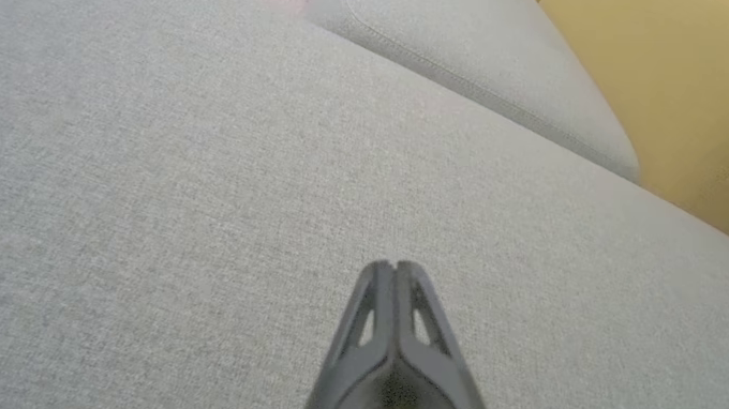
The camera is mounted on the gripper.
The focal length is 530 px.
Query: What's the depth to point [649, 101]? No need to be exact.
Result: 93 centimeters
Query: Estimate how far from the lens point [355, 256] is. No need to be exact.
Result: 27 centimeters
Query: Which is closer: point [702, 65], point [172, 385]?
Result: Point [172, 385]
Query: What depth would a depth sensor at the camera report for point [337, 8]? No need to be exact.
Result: 73 centimeters
